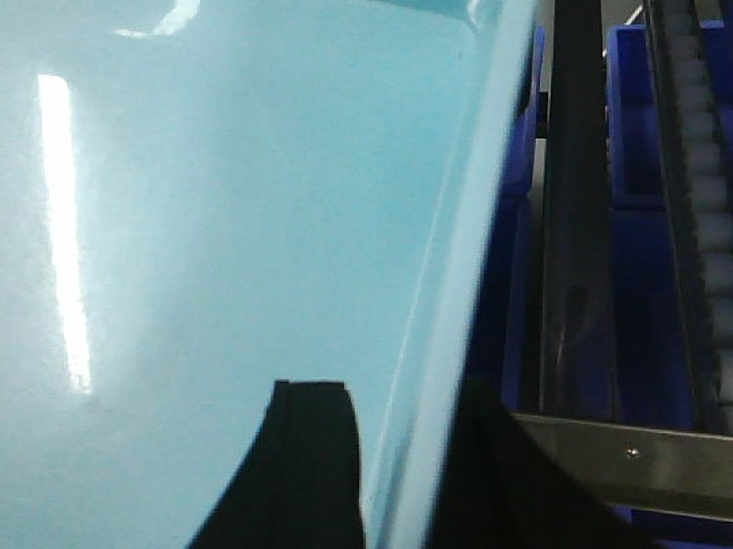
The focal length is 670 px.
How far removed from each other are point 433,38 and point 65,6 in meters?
0.115

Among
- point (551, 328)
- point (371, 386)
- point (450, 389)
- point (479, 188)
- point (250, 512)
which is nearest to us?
point (250, 512)

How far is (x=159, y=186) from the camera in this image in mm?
202

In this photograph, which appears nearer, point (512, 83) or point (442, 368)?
point (442, 368)

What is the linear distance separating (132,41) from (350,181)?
3.22 inches

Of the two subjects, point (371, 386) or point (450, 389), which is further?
point (371, 386)

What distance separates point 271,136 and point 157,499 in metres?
0.107

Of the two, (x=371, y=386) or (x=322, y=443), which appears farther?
(x=371, y=386)

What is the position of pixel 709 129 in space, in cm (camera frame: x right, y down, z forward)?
(25.5, -10.8, 50.0)

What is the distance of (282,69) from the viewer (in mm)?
211

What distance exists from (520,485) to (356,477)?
0.020 m

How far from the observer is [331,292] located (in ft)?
0.638

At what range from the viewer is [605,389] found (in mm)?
344

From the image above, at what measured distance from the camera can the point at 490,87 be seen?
15.3cm

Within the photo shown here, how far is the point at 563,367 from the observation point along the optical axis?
353mm

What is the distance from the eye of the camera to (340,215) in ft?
0.661

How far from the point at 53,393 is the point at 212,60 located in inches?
4.28

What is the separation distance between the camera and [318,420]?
0.095 metres

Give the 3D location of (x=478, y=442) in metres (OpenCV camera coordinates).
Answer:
(0.015, 0.022, 0.090)

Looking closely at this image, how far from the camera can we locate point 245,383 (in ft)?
0.615

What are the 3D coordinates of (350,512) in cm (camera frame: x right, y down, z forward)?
(-0.2, 2.7, 7.9)

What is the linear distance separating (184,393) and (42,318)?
1.78 inches

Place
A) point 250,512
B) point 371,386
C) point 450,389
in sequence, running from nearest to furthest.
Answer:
point 250,512, point 450,389, point 371,386
